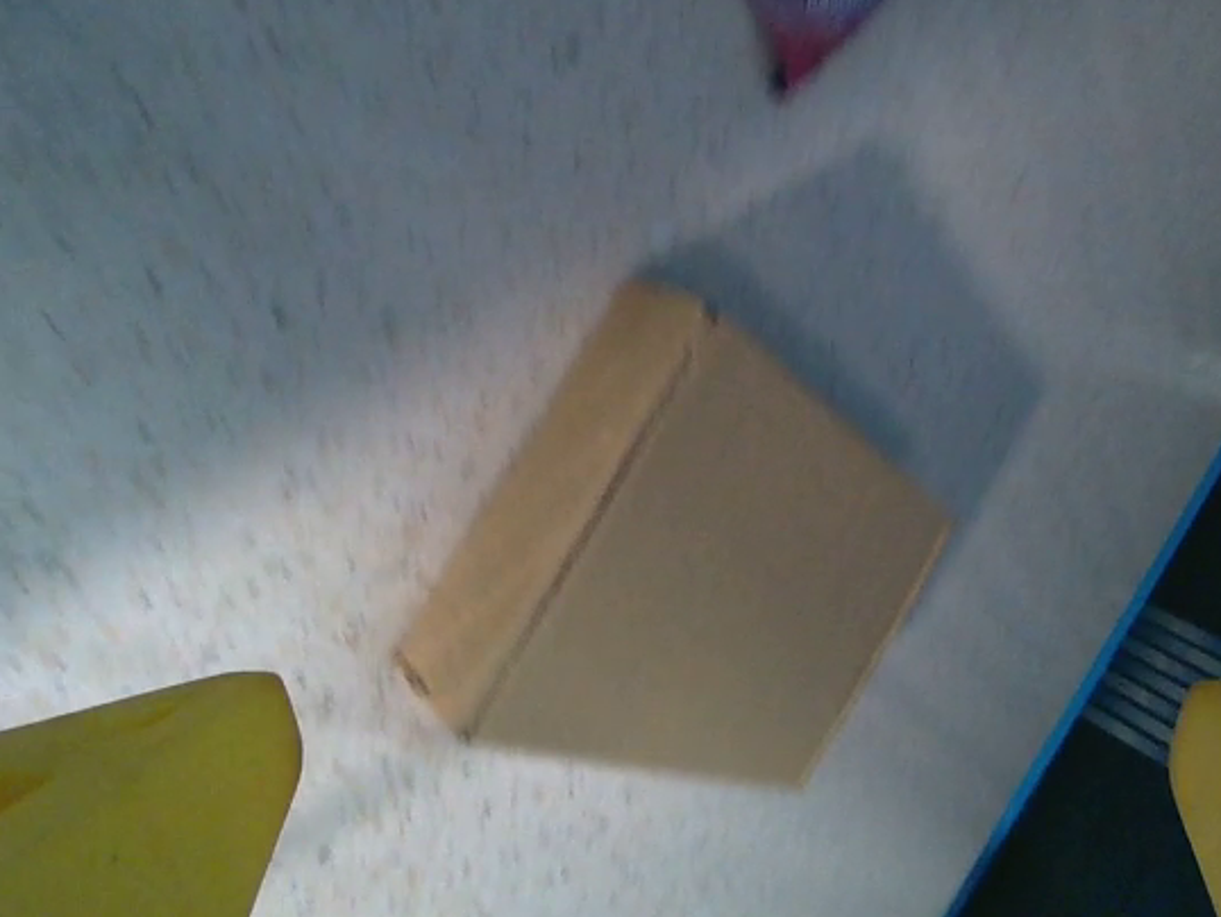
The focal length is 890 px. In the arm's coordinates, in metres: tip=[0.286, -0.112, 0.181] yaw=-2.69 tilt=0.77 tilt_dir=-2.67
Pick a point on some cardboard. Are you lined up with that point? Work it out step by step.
Cardboard: pixel (681, 584)
Going straight down, the gripper lands at: (225, 315)
Error right in the picture: about 0.098 m
Error up in the picture: about -0.105 m
Picture right, in the arm's axes = (cos(yaw), sin(yaw)) = (cos(-2.69), sin(-2.69)) = (-0.900, -0.436)
Picture up, in the arm's axes = (-sin(yaw), cos(yaw)) = (0.436, -0.900)
Move = error right * picture right + error up * picture up = 0.098 * (-0.900, -0.436) + (-0.105) * (0.436, -0.900) = (-0.134, 0.052) m
Goal = tip + move = (0.286, -0.112) + (-0.134, 0.052) = (0.152, -0.060) m
Length of the move = sqrt((-0.134)^2 + 0.052^2) = 0.144 m
Lined up (within 0.02 m)? 0.144 >= 0.02, so no
